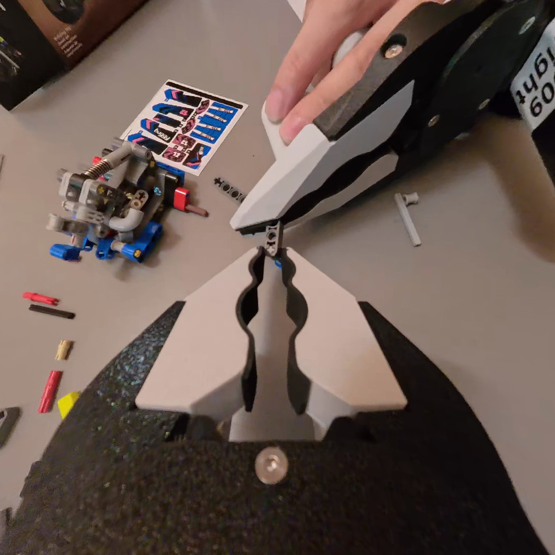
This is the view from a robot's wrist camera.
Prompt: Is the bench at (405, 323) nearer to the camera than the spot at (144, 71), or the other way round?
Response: bench at (405, 323)

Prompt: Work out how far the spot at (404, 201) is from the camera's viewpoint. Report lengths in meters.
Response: 0.185

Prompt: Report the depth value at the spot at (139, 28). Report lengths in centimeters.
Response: 27.5

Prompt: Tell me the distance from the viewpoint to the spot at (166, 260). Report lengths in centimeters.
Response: 18.8

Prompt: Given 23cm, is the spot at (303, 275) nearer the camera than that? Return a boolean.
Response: True

